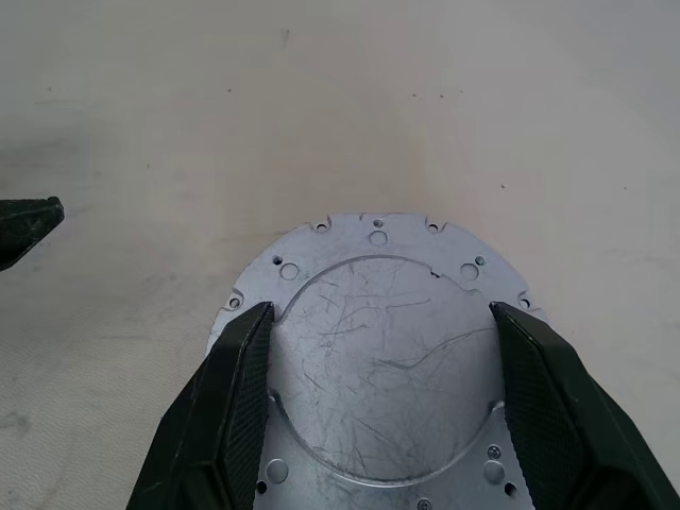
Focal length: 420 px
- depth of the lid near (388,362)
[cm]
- 9.6 centimeters
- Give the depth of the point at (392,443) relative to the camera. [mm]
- 89 millimeters
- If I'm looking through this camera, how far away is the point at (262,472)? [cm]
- 8.8 centimeters
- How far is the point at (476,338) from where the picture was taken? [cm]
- 10.0 centimeters
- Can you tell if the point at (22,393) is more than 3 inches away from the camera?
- yes
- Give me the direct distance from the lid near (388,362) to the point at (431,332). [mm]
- 13 millimeters
